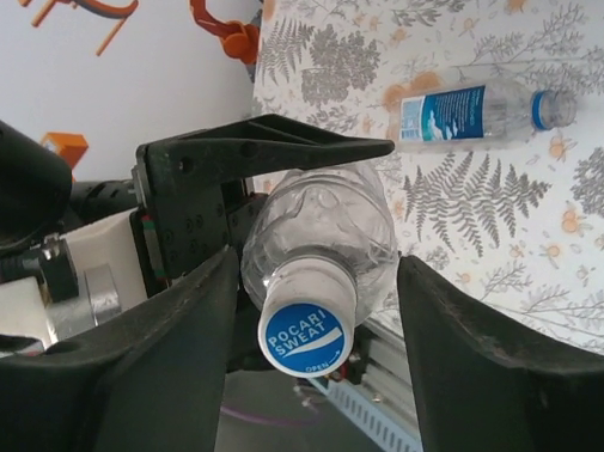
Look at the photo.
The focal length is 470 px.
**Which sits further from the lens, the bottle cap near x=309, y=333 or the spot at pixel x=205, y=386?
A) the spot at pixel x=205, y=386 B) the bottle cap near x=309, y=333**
B) the bottle cap near x=309, y=333

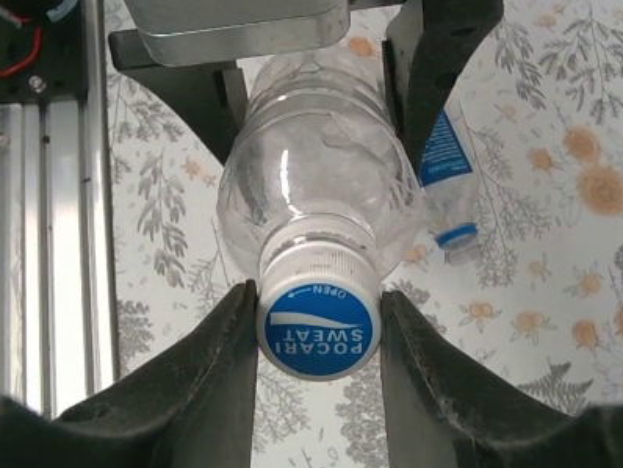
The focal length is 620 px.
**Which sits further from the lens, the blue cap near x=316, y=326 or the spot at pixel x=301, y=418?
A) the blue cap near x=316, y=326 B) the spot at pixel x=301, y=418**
A) the blue cap near x=316, y=326

